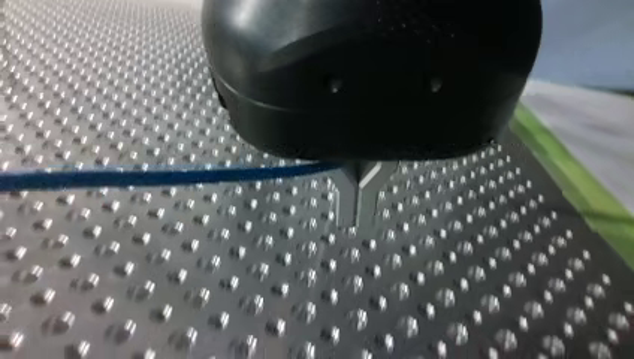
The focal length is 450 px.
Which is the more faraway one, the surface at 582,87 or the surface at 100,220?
surface at 582,87
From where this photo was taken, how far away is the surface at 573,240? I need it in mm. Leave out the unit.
257
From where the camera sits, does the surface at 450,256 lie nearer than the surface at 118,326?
No.
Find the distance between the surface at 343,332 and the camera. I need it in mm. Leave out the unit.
165
